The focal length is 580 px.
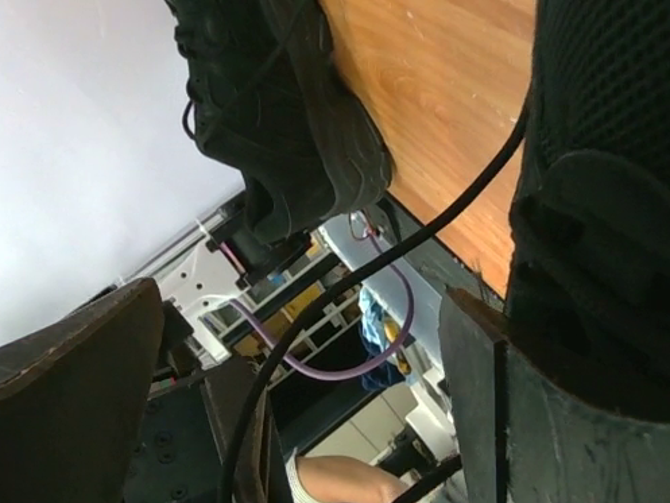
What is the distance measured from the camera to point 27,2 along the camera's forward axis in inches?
24.22

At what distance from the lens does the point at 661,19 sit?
0.216ft

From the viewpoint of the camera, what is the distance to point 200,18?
32.7 cm

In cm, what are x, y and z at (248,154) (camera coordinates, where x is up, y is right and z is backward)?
(6.6, -5.8, -38.5)

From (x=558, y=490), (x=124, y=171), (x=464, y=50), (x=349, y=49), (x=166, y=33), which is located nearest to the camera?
(x=558, y=490)

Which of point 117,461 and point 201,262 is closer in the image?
point 117,461

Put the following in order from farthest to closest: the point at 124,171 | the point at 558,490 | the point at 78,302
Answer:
1. the point at 78,302
2. the point at 124,171
3. the point at 558,490

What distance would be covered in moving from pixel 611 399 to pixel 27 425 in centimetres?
7.6

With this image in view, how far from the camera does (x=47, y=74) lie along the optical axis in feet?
2.227

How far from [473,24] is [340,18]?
133mm

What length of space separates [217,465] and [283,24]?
245mm

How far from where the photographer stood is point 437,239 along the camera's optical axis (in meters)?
0.489

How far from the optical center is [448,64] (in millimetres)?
262

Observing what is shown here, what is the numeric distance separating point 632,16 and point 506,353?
0.174ft

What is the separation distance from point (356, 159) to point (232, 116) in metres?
0.098

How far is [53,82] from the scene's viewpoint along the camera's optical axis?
68.9 centimetres

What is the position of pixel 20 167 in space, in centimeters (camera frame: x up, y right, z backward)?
(11.0, -41.1, -73.8)

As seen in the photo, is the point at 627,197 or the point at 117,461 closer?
the point at 627,197

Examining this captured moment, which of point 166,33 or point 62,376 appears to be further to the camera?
point 166,33

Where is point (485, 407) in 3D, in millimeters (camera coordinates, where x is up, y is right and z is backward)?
(-28, 27, -106)

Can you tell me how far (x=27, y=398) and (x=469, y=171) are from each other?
279 millimetres

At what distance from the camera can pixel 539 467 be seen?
8.2 centimetres

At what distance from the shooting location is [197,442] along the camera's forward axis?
0.716ft
